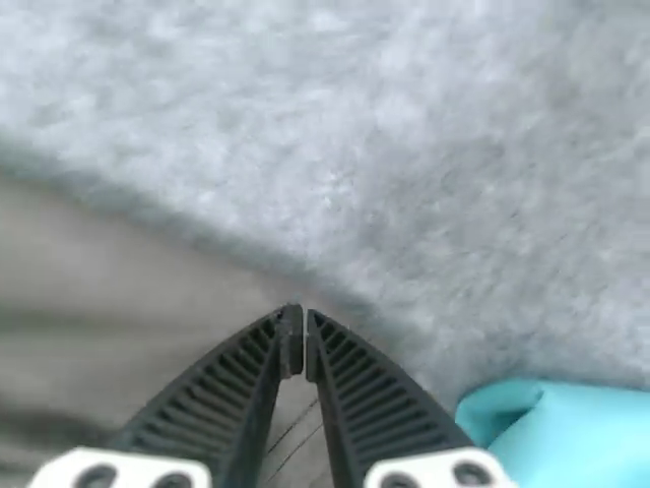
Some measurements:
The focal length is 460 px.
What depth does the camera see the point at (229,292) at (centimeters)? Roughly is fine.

16

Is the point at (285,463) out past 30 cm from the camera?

No

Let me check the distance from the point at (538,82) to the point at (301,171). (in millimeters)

79

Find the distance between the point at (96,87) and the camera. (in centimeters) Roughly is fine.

14

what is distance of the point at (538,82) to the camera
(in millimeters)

143

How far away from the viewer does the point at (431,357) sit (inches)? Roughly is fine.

7

